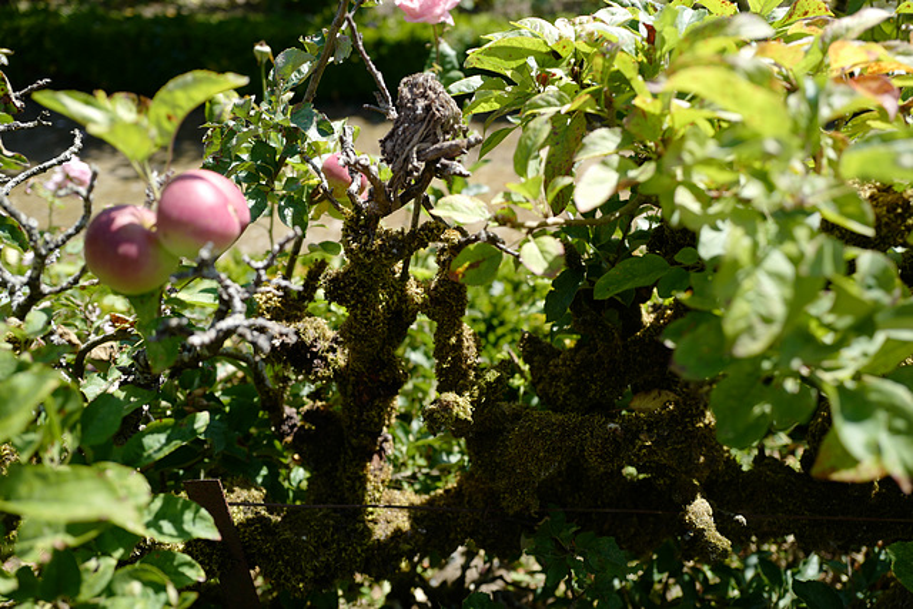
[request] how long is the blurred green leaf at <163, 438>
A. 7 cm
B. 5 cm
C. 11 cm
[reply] A.
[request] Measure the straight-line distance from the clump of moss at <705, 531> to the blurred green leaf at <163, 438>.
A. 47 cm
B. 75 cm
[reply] A.
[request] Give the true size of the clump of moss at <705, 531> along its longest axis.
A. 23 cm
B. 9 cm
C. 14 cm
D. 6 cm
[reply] D.
